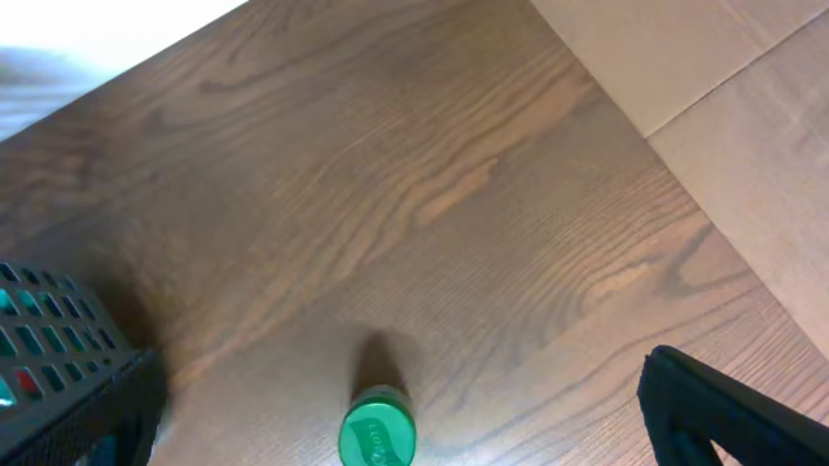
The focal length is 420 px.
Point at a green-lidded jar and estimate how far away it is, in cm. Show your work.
Pixel: (378, 432)
Endpoints: (342, 425), (415, 425)
Size in the image = 415 - 342 = 73 px
True size ≈ 6.1 cm
Distance = focal length × true size / size in the image = 420 × 6.1 / 73 = 35.1 cm
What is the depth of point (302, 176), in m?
0.476
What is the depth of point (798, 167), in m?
0.353
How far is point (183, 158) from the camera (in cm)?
47.8
